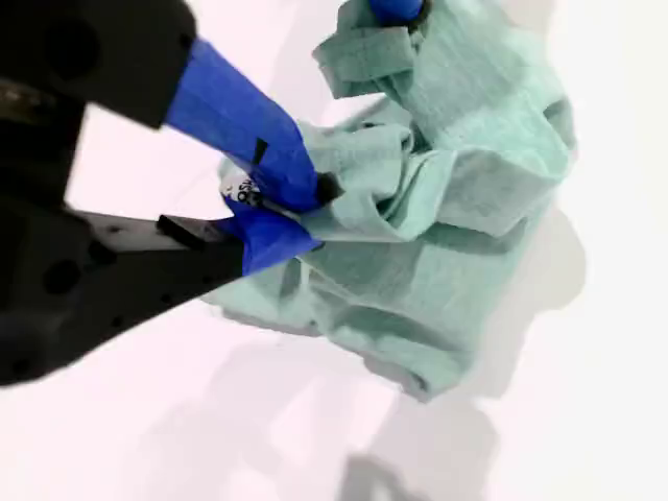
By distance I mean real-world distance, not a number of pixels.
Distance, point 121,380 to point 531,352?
Estimated: 24.8 centimetres.
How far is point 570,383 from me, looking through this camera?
Close to 11.7 centimetres.
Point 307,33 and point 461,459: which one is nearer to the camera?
That would be point 461,459.
